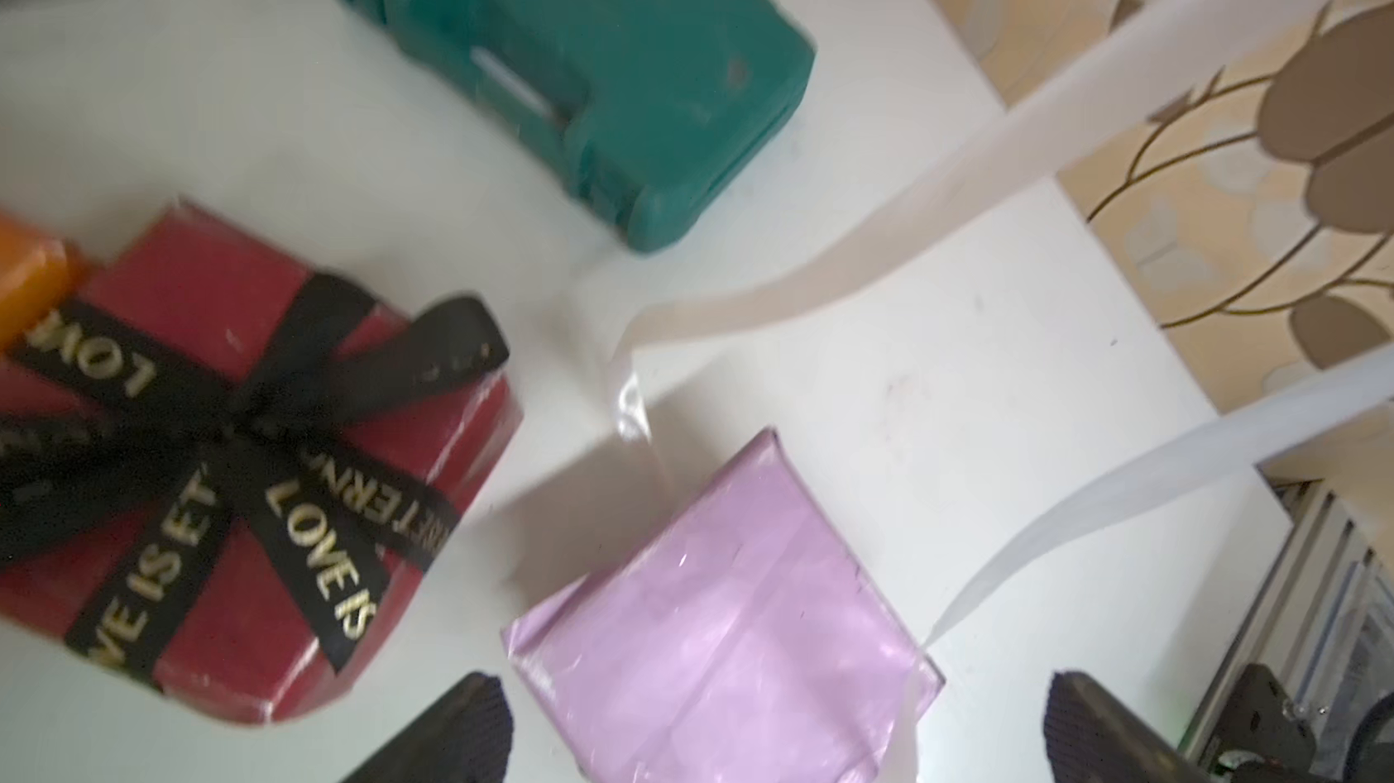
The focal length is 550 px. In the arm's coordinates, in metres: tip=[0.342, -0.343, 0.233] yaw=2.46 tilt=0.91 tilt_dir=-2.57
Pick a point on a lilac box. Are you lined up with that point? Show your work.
Lilac box: pixel (716, 666)
Going straight down, the gripper lands at: (646, 660)
Offset right in the picture ≈ 0.028 m
Offset up in the picture ≈ -0.003 m
Picture right, in the arm's axes = (cos(yaw), sin(yaw)) = (cos(2.46), sin(2.46)) = (-0.777, 0.630)
Picture up, in the arm's axes = (-sin(yaw), cos(yaw)) = (-0.630, -0.777)
Move = offset right · picture right + offset up · picture up = 0.028 · (-0.777, 0.630) + (-0.003) · (-0.630, -0.777) = (-0.020, 0.020) m
Goal = tip + move = (0.342, -0.343) + (-0.020, 0.020) = (0.322, -0.323) m
Distance to move = √((-0.020)² + 0.020²) = 0.028 m
Lined up (within 0.02 m)? 0.028 ≥ 0.02, so no
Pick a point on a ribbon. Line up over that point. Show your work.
Ribbon: pixel (214, 448)
Going straight down, the gripper lands at: (646, 660)
Offset right in the picture ≈ -0.147 m
Offset up in the picture ≈ 0.062 m
Picture right, in the arm's axes = (cos(yaw), sin(yaw)) = (cos(2.46), sin(2.46)) = (-0.777, 0.630)
Picture up, in the arm's axes = (-sin(yaw), cos(yaw)) = (-0.630, -0.777)
Move = offset right · picture right + offset up · picture up = -0.147 · (-0.777, 0.630) + 0.062 · (-0.630, -0.777) = (0.075, -0.141) m
Goal = tip + move = (0.342, -0.343) + (0.075, -0.141) = (0.417, -0.484) m
Distance to move = √(0.075² + (-0.141)²) = 0.160 m
Lined up before the move (within 0.02 m)? 0.160 ≥ 0.02, so no
